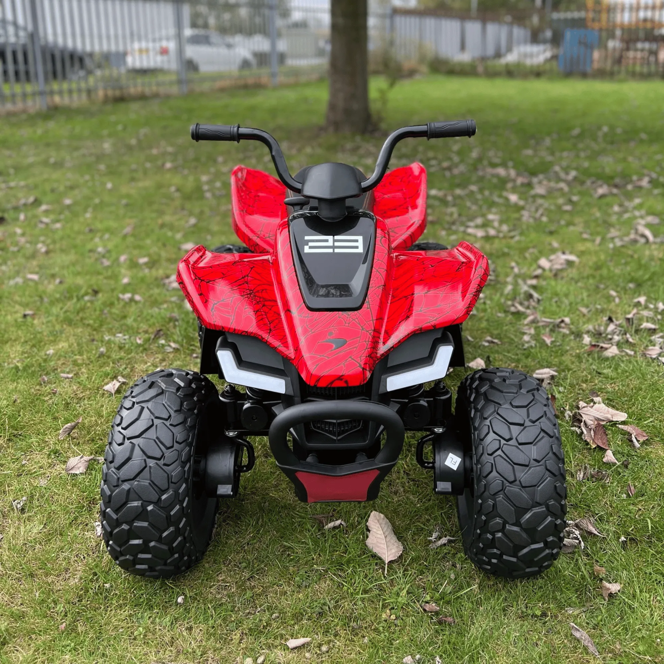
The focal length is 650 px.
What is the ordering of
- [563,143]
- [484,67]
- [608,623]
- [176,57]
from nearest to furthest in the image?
[608,623] < [563,143] < [176,57] < [484,67]

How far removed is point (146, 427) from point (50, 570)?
2.51 ft

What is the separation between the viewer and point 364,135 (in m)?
9.15

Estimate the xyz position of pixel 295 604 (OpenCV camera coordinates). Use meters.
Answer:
(-0.13, 0.98, 2.33)

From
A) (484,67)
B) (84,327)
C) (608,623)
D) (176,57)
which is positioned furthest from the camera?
(484,67)

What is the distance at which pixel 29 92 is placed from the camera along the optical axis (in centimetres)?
1165

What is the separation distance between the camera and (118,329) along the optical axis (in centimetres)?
428

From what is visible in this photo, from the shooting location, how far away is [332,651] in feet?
7.13

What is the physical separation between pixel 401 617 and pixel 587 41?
20431 millimetres

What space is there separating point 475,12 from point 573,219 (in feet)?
70.5

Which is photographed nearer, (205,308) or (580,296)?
(205,308)

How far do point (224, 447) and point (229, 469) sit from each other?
0.29 ft

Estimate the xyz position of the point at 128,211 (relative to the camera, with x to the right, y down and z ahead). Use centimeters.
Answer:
(-207, -122, 659)

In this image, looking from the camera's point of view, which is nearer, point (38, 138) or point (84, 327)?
point (84, 327)

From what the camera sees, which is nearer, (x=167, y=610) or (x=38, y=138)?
(x=167, y=610)

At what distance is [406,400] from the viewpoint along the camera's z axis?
232cm

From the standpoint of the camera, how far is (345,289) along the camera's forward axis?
2.25 m

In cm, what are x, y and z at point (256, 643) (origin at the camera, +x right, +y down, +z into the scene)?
(-26, 106, 220)

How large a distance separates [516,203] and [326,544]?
4965 millimetres

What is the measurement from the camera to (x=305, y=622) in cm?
227

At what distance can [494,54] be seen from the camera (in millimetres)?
23906

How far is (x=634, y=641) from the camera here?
2.15 meters

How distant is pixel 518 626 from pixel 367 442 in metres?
0.82
